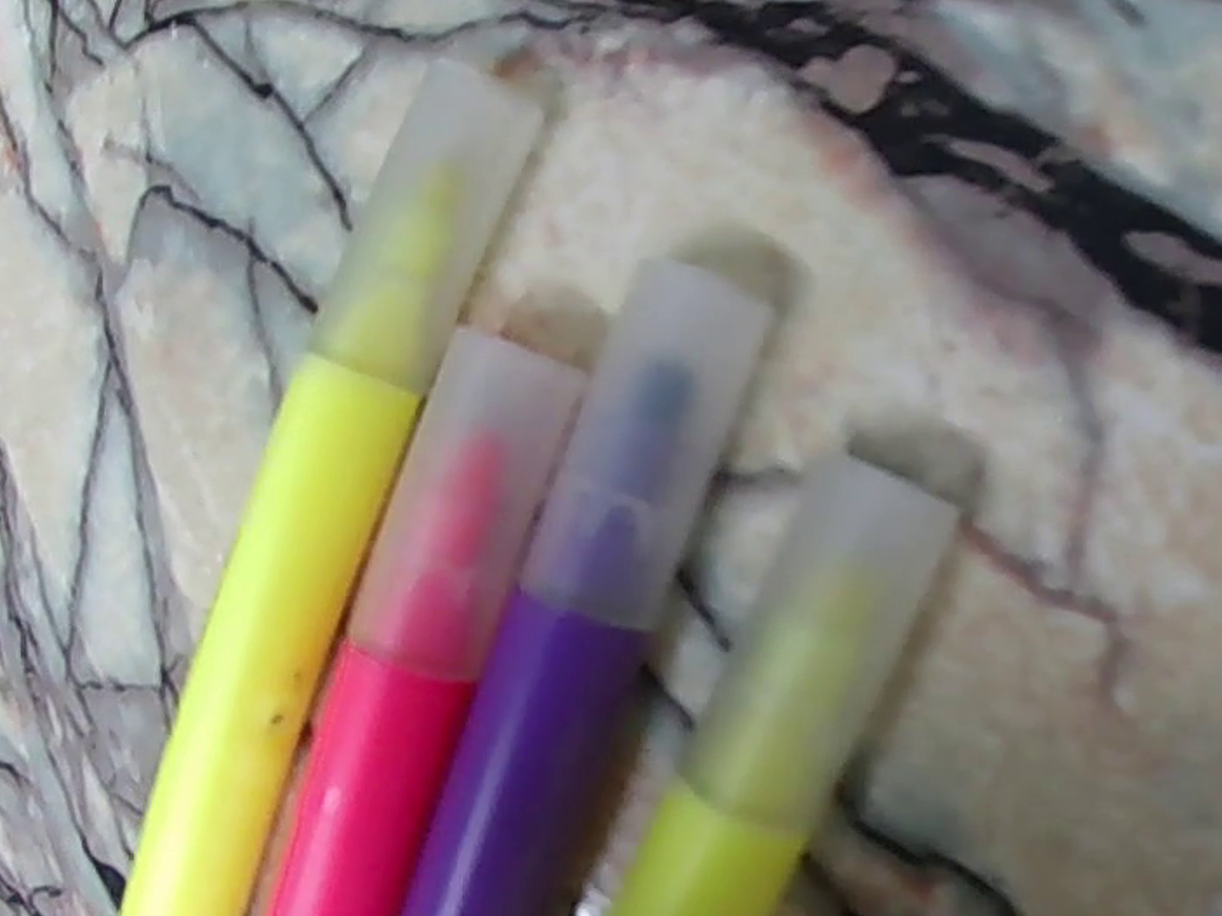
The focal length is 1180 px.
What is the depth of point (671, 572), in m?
0.120
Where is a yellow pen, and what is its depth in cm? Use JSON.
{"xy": [464, 145], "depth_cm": 12.5}
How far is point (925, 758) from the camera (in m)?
0.117
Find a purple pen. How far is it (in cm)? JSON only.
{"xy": [687, 336], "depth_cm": 11.8}
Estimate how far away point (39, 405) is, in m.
0.146
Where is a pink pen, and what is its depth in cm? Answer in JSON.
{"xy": [503, 404], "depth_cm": 11.8}
